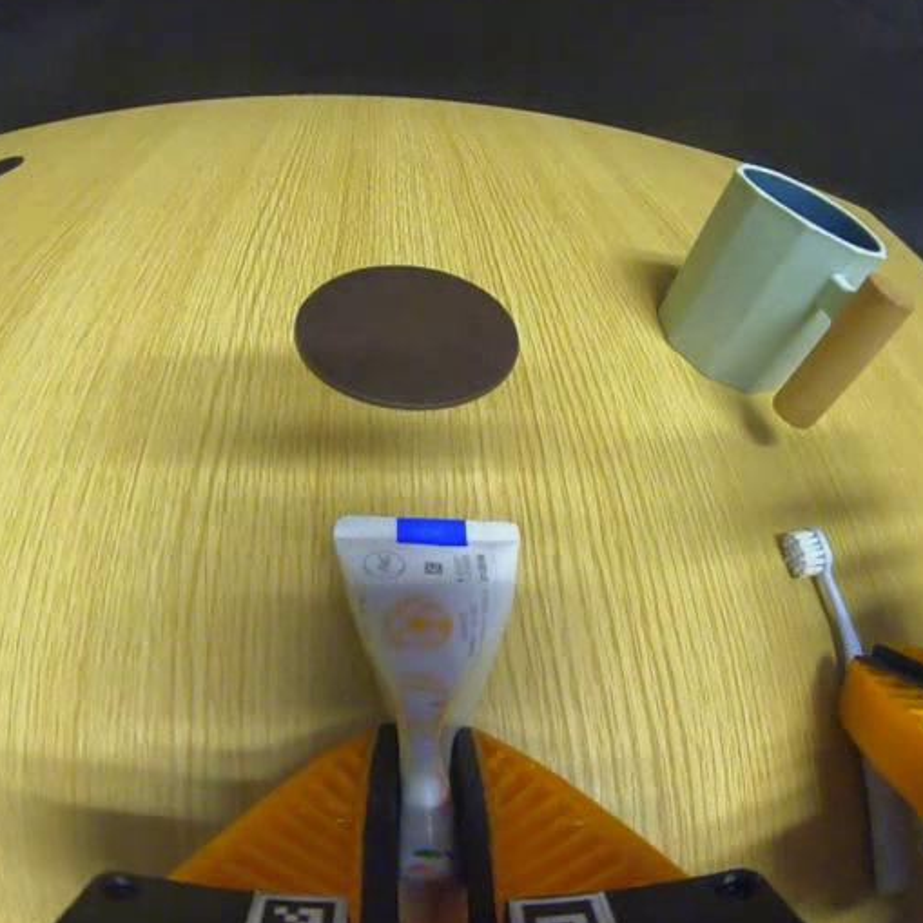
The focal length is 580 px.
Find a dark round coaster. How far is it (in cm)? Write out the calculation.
Pixel: (407, 340)
Edges: (294, 338), (517, 338)
Size in pixels = 517 - 294 = 223 px
Actual size ≈ 9.7 cm
Distance = focal length · actual size / size in pixels = 580 · 9.7 / 223 = 25.2 cm
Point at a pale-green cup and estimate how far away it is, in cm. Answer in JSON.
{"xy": [760, 283], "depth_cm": 20.3}
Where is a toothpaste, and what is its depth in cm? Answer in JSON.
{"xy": [425, 610], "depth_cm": 14.2}
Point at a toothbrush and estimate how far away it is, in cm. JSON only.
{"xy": [824, 592], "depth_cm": 19.5}
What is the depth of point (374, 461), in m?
0.204
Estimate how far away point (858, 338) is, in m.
0.165
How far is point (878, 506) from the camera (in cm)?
23.3
